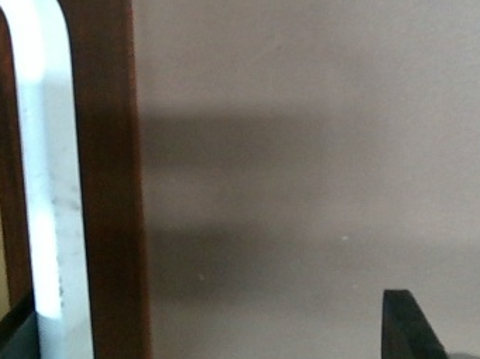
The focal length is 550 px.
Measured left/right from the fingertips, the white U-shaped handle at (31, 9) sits 42 mm to the left.
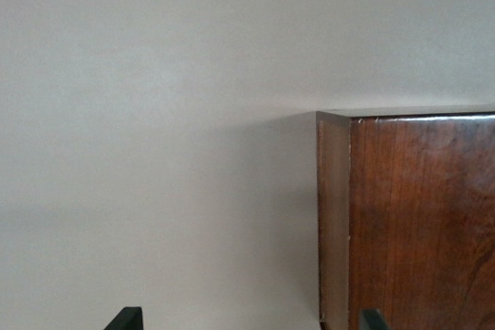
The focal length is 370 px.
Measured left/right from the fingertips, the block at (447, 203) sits 175 mm to the right.
